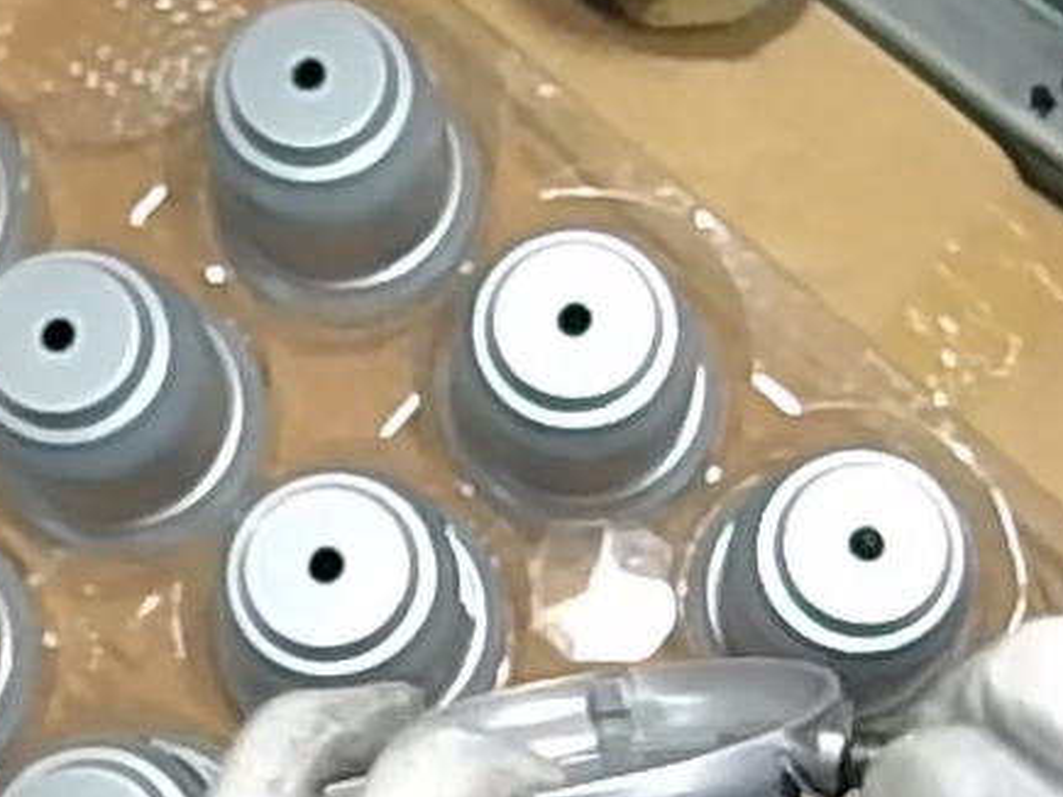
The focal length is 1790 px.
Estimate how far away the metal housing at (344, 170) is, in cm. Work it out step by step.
Edges: (342, 0), (342, 305)
Actual size ~ 9.7 cm
Apparent size = 305 - 0 = 305 px
Depth = focal length * actual size / apparent size = 1790 * 9.7 / 305 = 56.9 cm
